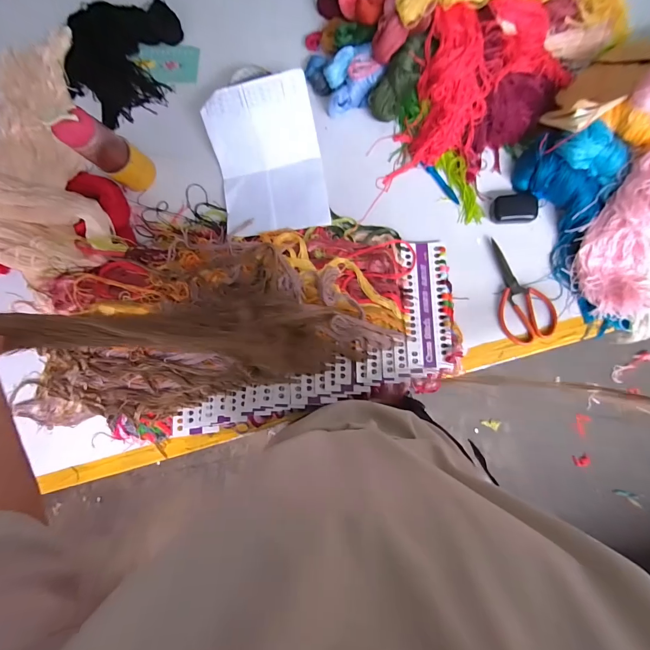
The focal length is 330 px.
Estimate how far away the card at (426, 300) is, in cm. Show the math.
Endpoints: (423, 242), (432, 374)
Physical span ~ 25.1 cm
Span in pixels = sqrt((432 - 423)**2 + (374 - 242)**2) = 132 px
Depth = focal length * physical span / span in pixels = 330 * 25.1 / 132 = 62.8 cm
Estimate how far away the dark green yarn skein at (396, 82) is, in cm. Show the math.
Endpoints: (425, 33), (376, 119)
Physical span ~ 18.4 cm
Span in pixels = sqrt((425 - 376)**2 + (119 - 33)**2) = 99 px
Depth = focal length * physical span / span in pixels = 330 * 18.4 / 99 = 61.3 cm
